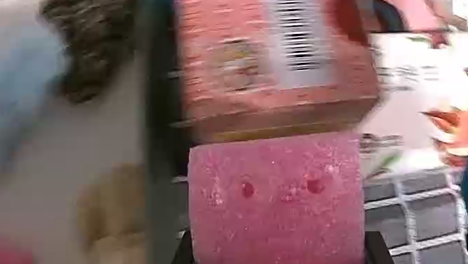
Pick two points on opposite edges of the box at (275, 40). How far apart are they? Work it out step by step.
Physical span: about 7.6 cm
Opposite edges: (178, 50), (365, 32)
Span in pixels = sqrt((365 - 178)^2 + (50 - 32)^2) = 188 px
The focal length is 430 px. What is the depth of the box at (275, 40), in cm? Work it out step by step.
Depth = focal length * physical span / span in pixels = 430 * 7.6 / 188 = 17.4 cm
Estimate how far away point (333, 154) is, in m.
0.11
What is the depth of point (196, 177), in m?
0.10
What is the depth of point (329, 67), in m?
0.17
